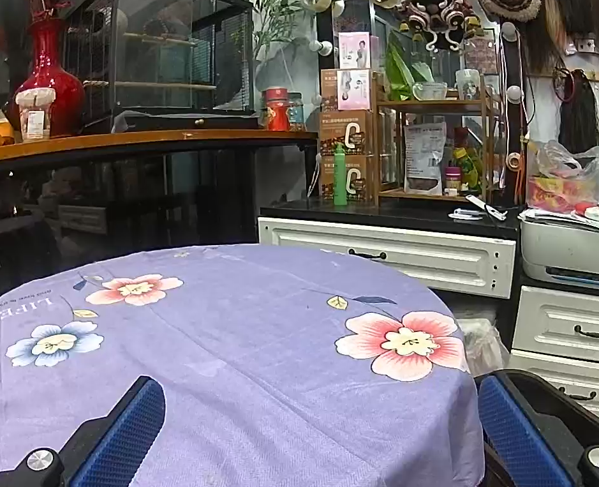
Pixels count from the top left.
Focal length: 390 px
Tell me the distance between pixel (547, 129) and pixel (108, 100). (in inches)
About 53.0 inches.
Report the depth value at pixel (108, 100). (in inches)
About 37.1 inches.
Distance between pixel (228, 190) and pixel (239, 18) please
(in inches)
About 31.5 inches.
